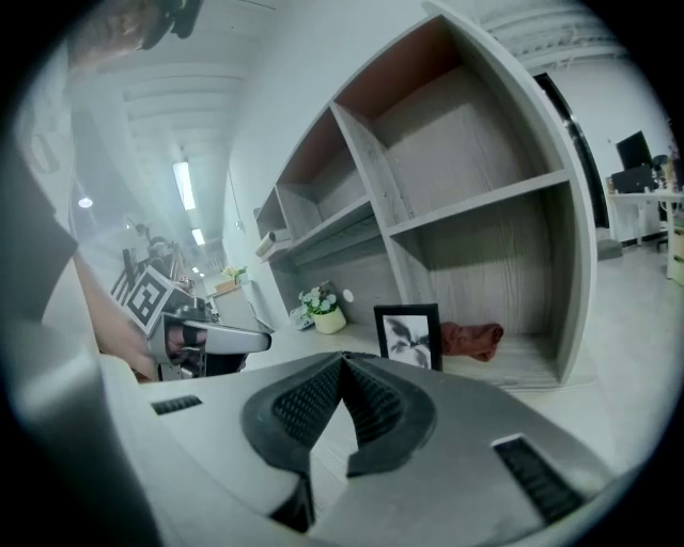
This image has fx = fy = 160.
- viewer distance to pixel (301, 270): 30.5 in
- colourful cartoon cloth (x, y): Not in this picture
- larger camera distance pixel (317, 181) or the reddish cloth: Pixel (317, 181)
